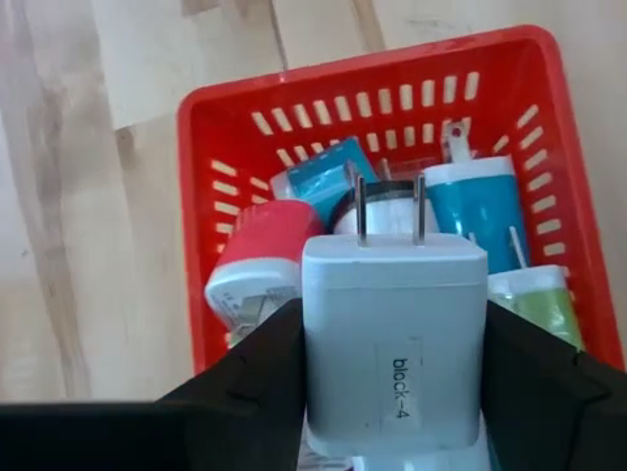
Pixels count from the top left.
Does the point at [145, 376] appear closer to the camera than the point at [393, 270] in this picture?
no
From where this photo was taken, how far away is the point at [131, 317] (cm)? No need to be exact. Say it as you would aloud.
nineteen centimetres
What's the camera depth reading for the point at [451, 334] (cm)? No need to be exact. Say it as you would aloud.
eight centimetres
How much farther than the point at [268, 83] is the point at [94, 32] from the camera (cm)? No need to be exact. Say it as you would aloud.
nine centimetres
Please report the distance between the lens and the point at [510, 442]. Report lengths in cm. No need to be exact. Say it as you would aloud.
eight centimetres
